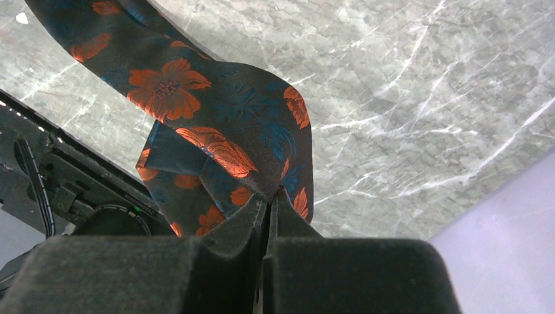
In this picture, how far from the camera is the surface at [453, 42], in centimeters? approx. 22.6 centimeters
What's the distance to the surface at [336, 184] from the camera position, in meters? approx. 0.283 meters
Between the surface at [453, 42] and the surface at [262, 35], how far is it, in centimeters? approx. 15.4 centimeters
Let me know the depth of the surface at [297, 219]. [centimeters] approx. 9.5 centimeters
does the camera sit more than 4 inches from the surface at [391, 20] yes
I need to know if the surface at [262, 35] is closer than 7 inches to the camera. no
